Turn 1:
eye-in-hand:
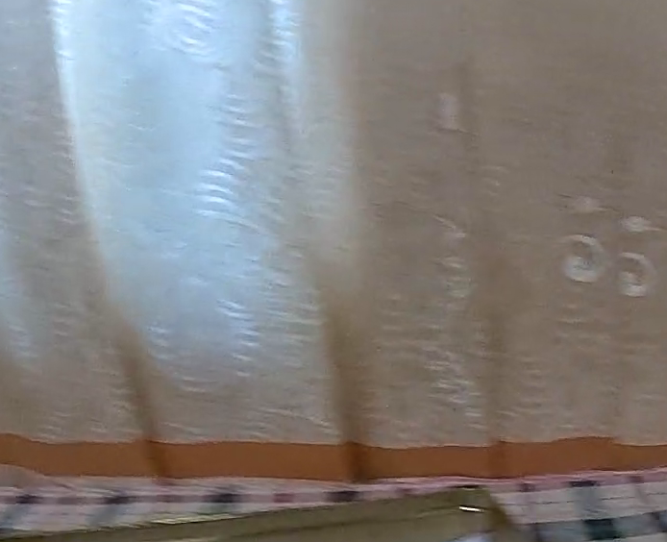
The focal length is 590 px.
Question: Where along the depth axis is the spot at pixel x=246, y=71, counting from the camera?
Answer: Depth: 13.8 in.

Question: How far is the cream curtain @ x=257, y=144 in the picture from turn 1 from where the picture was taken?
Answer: About 14.1 in.

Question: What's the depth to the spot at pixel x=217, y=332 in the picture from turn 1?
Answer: Maybe 15.3 in.

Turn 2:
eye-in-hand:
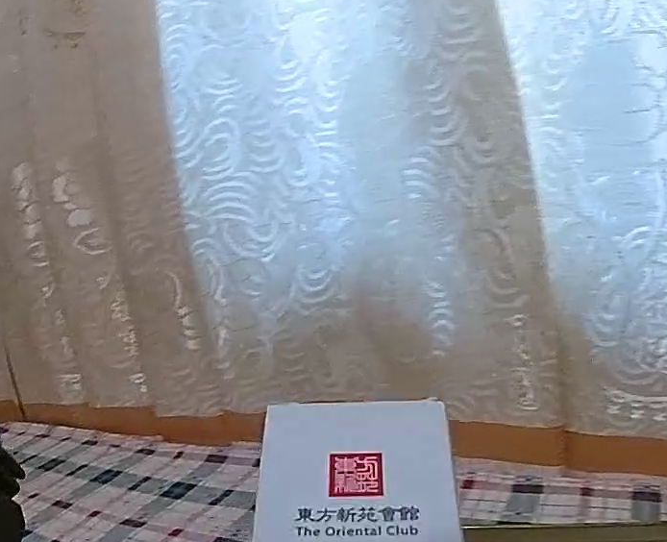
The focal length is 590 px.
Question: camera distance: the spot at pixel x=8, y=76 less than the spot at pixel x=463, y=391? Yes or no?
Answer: no

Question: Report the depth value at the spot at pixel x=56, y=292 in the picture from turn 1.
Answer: Roughly 15.3 in from the viewpoint.

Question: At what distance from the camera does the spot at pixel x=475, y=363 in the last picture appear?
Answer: Its depth is about 15.7 in.

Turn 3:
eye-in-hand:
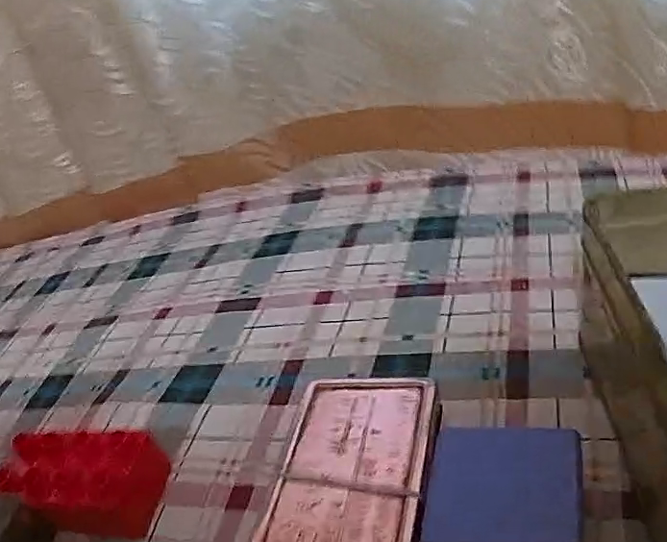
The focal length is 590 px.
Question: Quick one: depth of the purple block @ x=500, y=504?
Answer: It's 5.1 in away.

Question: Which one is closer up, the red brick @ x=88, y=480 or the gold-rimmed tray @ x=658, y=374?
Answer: That's the gold-rimmed tray.

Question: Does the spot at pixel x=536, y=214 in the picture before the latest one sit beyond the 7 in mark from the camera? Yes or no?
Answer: yes

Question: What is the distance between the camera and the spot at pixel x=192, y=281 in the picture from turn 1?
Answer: I'd estimate 15.1 in.

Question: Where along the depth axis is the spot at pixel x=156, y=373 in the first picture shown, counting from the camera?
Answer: Roughly 16.1 in.

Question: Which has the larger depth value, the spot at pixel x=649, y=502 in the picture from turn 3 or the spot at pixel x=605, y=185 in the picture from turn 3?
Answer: Looks like the spot at pixel x=605, y=185 in the picture from turn 3.

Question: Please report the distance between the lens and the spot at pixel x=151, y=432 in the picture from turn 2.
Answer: 21.2 in, roughly.

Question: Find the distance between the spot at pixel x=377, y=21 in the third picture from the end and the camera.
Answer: Roughly 13.9 in from the viewpoint.

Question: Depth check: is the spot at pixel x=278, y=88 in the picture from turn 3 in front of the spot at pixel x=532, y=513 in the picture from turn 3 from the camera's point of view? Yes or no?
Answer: no

